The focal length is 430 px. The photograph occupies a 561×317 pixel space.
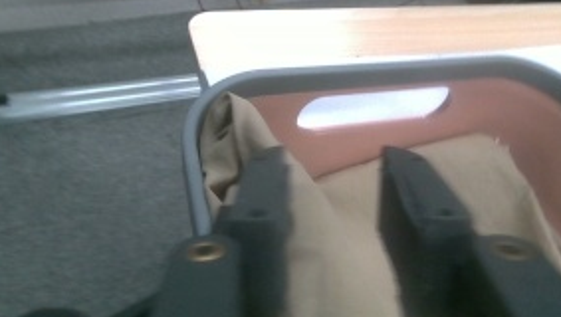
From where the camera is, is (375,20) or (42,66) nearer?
(375,20)

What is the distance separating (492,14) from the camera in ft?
1.538

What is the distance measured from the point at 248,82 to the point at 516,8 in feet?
1.474

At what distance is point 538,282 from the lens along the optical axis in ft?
0.212

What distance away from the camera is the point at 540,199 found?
231 millimetres

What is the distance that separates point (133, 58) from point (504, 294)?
4.351ft

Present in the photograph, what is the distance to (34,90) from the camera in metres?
1.127

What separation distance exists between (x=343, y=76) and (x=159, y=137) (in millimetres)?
975

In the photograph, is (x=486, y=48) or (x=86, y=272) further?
(x=86, y=272)

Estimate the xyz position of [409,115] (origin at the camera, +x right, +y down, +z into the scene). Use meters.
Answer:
(0.068, -0.023, 0.226)

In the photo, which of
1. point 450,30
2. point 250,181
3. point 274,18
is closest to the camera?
point 250,181

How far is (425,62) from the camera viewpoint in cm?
20.0

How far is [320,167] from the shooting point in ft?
0.742

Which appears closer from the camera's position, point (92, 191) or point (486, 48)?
point (486, 48)

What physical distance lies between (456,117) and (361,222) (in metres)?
0.078

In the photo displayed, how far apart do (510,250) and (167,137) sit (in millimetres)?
1087

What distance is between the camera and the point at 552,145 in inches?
8.64

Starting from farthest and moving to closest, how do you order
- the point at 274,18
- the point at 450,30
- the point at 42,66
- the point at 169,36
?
the point at 169,36, the point at 42,66, the point at 450,30, the point at 274,18

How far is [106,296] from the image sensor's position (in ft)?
2.777

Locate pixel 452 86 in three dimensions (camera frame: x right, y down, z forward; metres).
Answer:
(0.087, -0.036, 0.214)

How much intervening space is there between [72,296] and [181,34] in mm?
855

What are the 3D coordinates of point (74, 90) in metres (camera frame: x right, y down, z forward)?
(-0.536, -0.178, 1.130)

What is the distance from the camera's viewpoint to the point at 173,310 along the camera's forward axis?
6.1 cm
